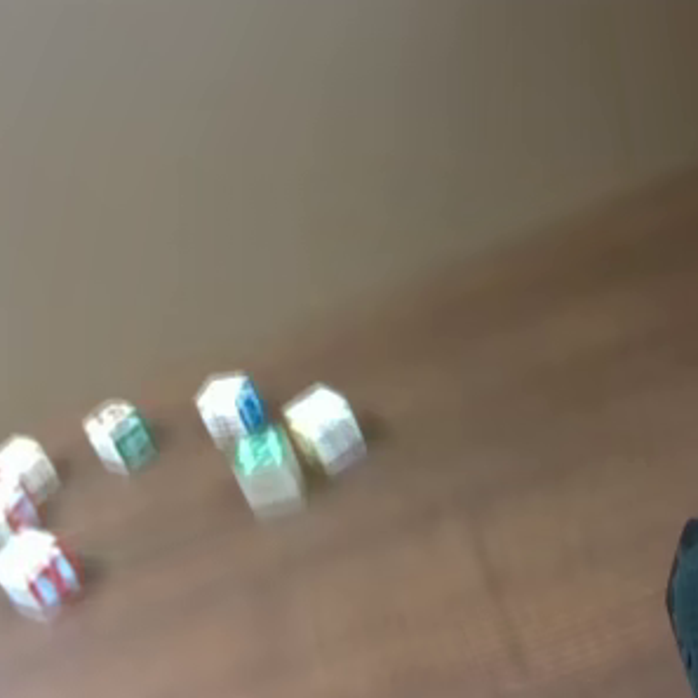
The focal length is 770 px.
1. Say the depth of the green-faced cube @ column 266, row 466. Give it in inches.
17 inches.
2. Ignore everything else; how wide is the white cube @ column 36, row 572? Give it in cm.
4 centimetres.
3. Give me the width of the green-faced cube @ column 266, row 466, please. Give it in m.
0.03 metres.
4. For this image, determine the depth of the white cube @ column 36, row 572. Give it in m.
0.42 metres.
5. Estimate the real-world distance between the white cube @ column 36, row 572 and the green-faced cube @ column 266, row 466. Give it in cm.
14 centimetres.
